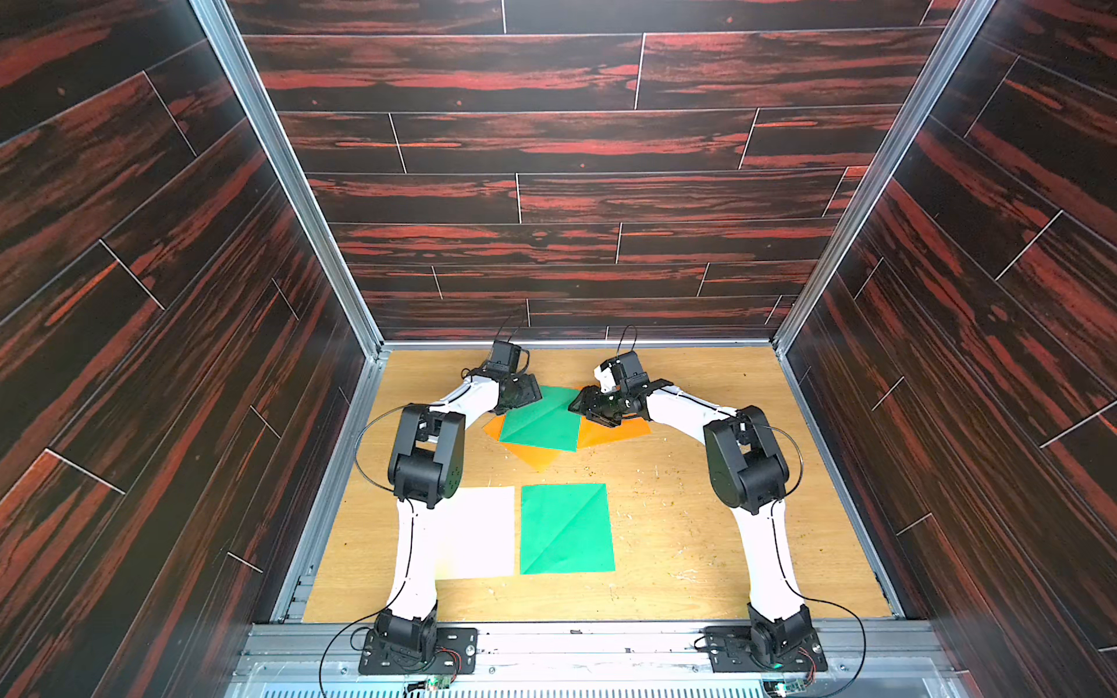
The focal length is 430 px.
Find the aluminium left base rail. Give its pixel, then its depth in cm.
(291, 606), 82.2 cm
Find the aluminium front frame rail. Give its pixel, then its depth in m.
(320, 659), 0.686 m
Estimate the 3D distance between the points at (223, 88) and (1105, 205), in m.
1.28
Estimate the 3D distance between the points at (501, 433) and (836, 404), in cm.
81.1
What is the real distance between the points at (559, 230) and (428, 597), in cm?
77.9
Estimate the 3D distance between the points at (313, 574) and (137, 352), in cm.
51.0
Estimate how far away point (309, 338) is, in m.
0.95
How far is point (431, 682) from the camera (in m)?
0.71
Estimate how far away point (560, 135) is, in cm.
81.0
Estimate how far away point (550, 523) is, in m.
0.90
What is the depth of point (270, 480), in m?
0.83
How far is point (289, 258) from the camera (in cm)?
88.8
